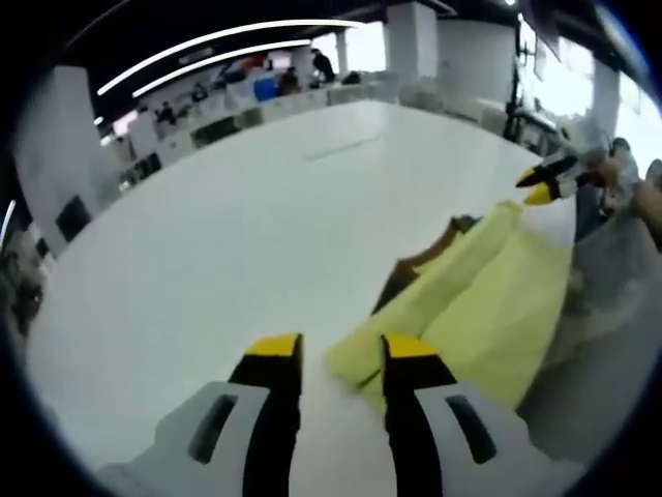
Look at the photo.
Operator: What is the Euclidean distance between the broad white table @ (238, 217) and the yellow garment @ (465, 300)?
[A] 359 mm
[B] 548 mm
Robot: A
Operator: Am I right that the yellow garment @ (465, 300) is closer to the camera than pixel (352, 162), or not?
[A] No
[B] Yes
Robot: B
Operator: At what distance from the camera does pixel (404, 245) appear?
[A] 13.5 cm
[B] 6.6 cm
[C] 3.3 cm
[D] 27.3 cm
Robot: D
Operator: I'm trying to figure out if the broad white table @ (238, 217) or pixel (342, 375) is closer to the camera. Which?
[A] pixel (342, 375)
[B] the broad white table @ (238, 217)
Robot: A
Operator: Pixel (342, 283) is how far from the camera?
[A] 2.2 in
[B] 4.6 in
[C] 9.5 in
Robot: C
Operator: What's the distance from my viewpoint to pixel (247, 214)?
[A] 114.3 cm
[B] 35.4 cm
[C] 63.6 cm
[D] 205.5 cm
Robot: B
